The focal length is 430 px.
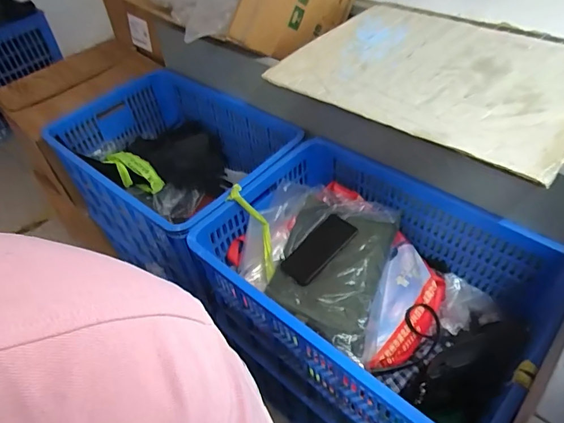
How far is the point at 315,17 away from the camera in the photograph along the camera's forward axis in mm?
1052

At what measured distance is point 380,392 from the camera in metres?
0.611

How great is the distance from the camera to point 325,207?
95.6 cm

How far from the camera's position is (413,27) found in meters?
1.036

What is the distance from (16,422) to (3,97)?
132.2 cm

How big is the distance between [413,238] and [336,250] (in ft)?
0.618

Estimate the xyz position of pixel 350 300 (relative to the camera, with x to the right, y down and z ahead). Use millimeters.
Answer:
(129, 168, 814)

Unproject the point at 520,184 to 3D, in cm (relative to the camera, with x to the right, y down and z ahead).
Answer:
(39.6, -4.5, 71.5)

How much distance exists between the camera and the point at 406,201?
0.905 metres

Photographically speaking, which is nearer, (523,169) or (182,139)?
(523,169)

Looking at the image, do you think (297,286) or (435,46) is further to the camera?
(435,46)

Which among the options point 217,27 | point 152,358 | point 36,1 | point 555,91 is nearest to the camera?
point 152,358

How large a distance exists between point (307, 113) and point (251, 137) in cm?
27.4

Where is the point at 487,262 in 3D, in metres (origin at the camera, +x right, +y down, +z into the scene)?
(0.411, 0.103, 0.860)

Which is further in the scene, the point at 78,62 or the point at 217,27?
the point at 78,62

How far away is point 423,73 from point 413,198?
0.256 meters

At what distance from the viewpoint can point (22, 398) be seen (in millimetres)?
144

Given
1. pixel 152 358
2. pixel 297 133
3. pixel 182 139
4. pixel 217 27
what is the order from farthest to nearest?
pixel 182 139
pixel 297 133
pixel 217 27
pixel 152 358

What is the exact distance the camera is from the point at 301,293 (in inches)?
33.29

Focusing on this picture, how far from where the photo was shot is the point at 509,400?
1.878ft

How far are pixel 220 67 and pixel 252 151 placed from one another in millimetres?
255

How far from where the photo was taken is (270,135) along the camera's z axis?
1103 mm

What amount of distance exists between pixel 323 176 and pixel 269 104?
0.214 meters
